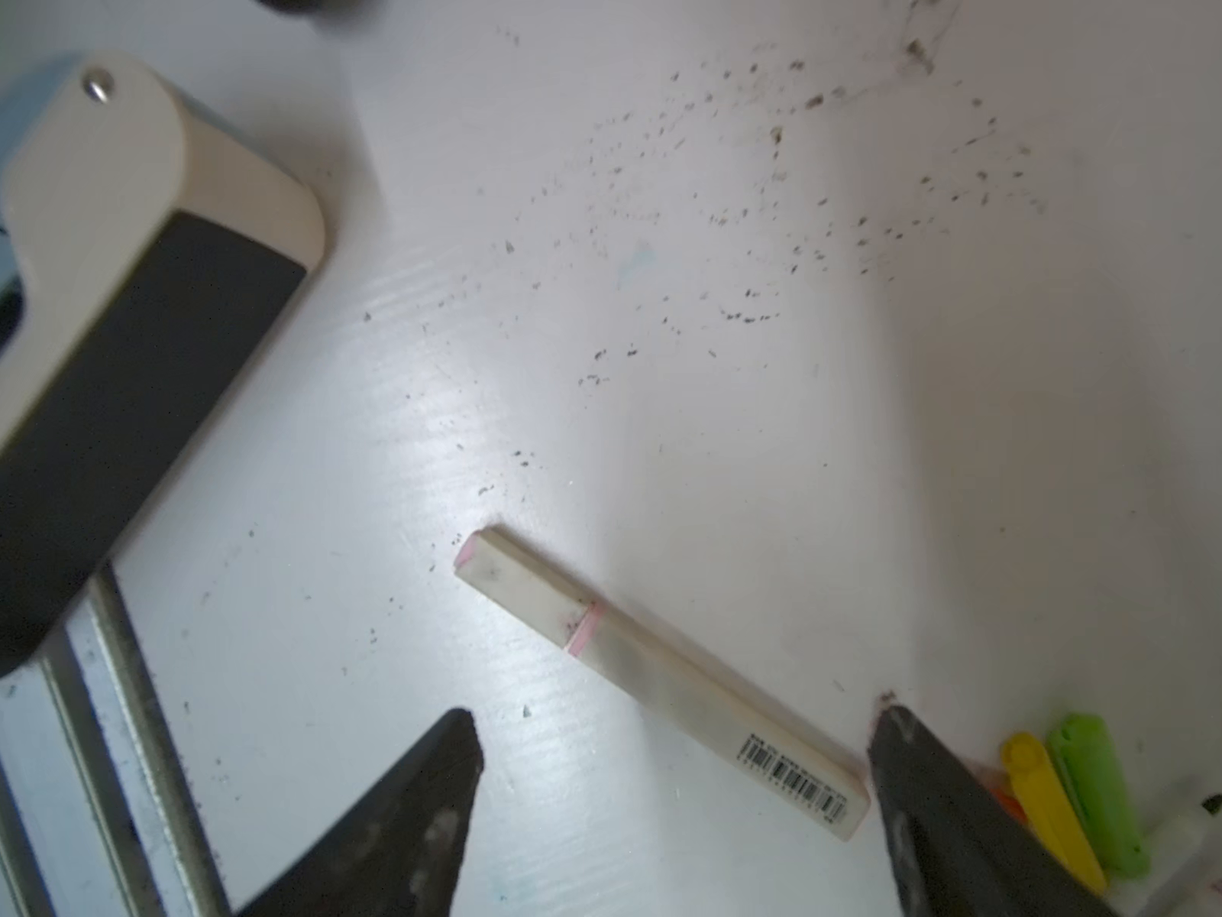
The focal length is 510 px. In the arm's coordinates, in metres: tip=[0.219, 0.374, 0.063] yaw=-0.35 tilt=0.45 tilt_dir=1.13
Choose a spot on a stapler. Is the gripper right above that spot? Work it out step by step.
Stapler: at (125, 243)
Where the gripper would land: (661, 625)
Error right in the image ≈ -0.109 m
Error up in the image ≈ 0.089 m
Image right, in the arm's axes = (cos(yaw), sin(yaw)) = (cos(-0.35), sin(-0.35)) = (0.939, -0.343)
Image up, in the arm's axes = (-sin(yaw), cos(yaw)) = (0.343, 0.939)
Move = error right · image right + error up · image up = -0.109 · (0.939, -0.343) + 0.089 · (0.343, 0.939) = (-0.072, 0.121) m
New position = tip + move = (0.219, 0.374) + (-0.072, 0.121) = (0.147, 0.495) m
Length of the move = √((-0.072)² + 0.121²) = 0.141 m
Lined up (within 0.02 m)? 0.141 ≥ 0.02, so no
